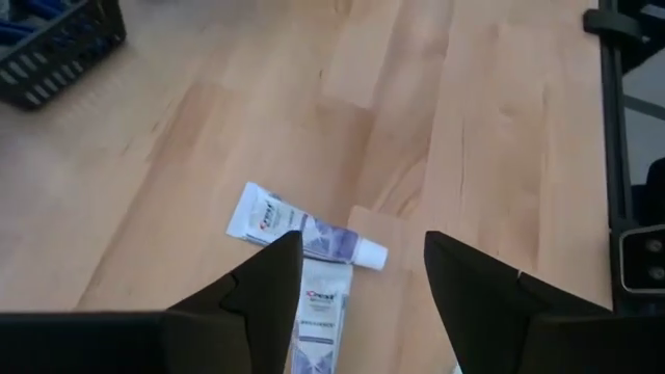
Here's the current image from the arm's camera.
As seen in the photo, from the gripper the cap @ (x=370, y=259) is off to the right.
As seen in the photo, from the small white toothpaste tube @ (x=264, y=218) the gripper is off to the right.
